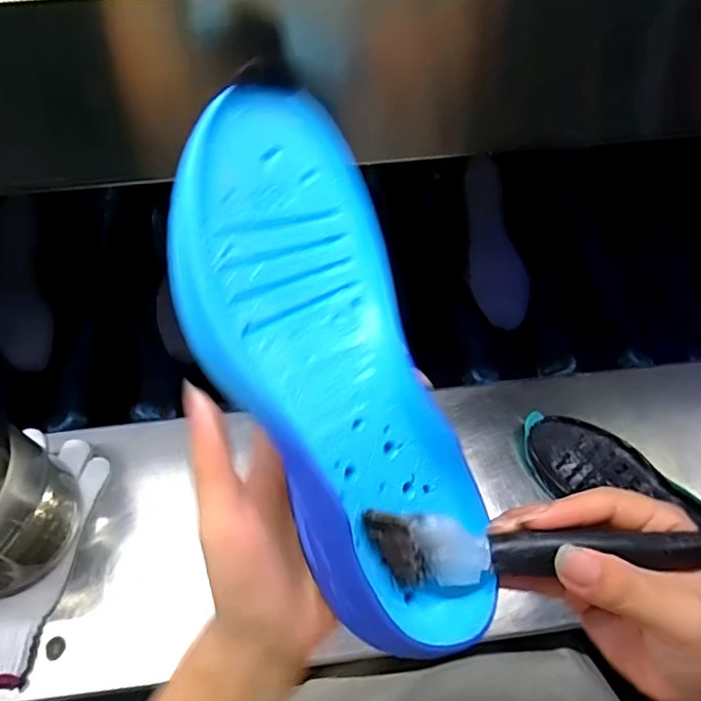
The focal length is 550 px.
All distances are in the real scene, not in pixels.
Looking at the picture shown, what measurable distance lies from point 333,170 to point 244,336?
0.289 ft

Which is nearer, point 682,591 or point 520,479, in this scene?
point 682,591

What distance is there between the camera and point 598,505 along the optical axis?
233mm

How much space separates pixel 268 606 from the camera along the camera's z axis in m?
0.221

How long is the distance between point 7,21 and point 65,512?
639mm

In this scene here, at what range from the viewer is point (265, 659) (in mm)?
229

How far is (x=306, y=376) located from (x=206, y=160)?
96 millimetres

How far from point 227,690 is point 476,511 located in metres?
0.128

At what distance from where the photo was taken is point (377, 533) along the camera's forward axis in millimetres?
224

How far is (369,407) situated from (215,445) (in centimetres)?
6.9

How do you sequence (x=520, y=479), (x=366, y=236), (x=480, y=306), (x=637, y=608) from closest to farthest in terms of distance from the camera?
1. (x=637, y=608)
2. (x=366, y=236)
3. (x=520, y=479)
4. (x=480, y=306)

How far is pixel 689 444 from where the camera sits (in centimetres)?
54.2

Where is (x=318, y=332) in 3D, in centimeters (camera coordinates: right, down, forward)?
(-1.4, -0.8, 24.4)

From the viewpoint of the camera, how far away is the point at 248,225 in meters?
0.234

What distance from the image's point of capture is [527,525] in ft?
0.754

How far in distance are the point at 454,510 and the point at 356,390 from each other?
7.0 centimetres

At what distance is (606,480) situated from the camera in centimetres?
51.8

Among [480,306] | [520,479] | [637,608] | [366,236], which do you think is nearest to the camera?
[637,608]

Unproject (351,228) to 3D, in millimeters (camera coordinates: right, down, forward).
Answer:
(1, -56, 256)

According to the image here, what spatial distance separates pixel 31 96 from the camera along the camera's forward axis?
76.1 cm

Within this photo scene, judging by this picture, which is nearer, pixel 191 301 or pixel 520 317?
pixel 191 301

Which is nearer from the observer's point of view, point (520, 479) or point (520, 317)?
point (520, 479)

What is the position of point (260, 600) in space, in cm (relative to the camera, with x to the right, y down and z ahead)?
(-3.6, 10.0, 22.0)
